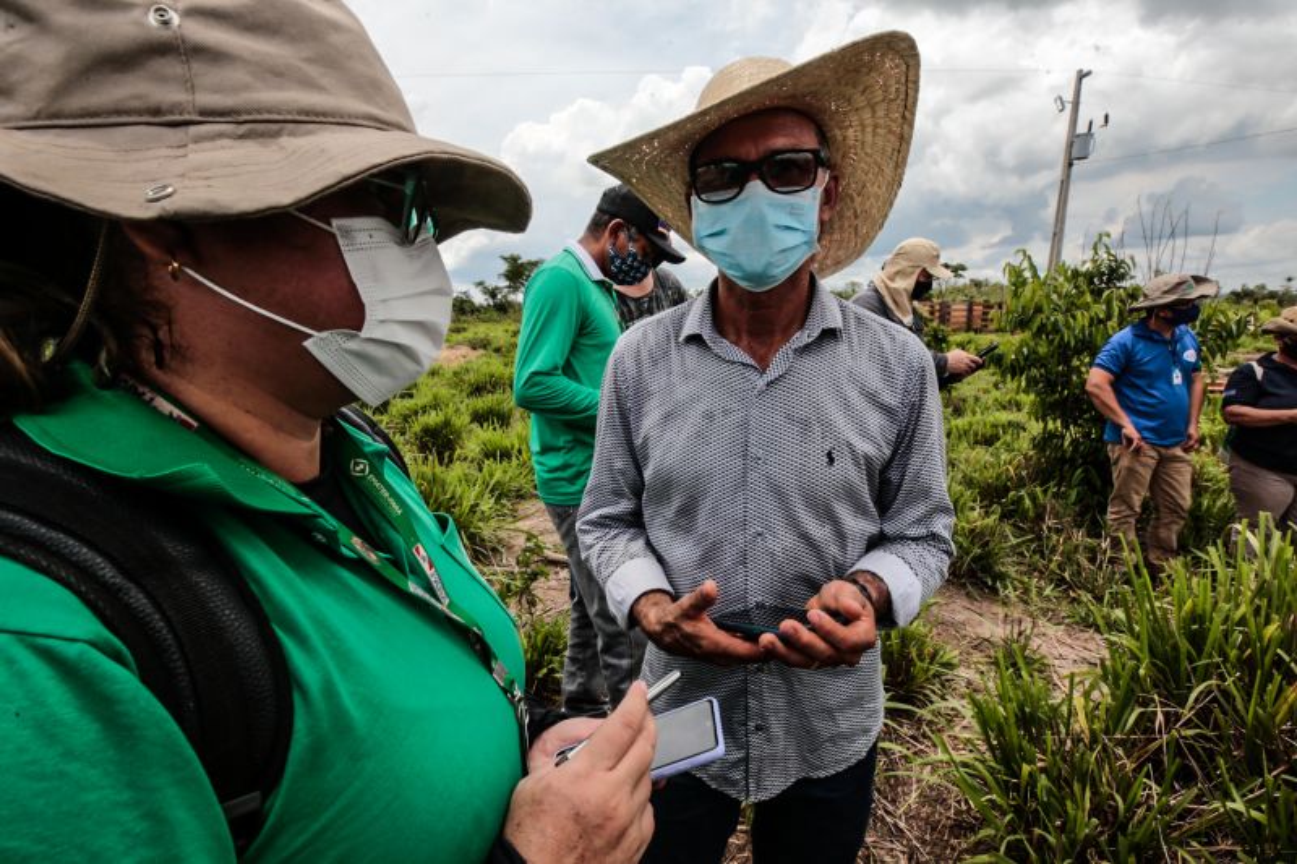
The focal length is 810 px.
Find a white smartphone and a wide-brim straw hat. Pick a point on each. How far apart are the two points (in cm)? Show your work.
White smartphone: at (678, 739), depth ≈ 74.2 cm
Wide-brim straw hat: at (817, 91), depth ≈ 93.8 cm
Offset in the image plane ≈ 69.8 cm
Depth offset = 93.8 − 74.2 = 19.6 cm
Distance = √(offset in the image plane² + depth offset²) = √(69.8² + 19.6²) = 72.5 cm
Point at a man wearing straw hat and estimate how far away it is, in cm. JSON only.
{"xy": [774, 448], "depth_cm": 88.2}
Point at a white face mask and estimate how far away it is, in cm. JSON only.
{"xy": [388, 308], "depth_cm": 63.6}
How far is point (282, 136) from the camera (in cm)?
52.4
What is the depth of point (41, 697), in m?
0.39
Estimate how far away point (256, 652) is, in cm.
46.7
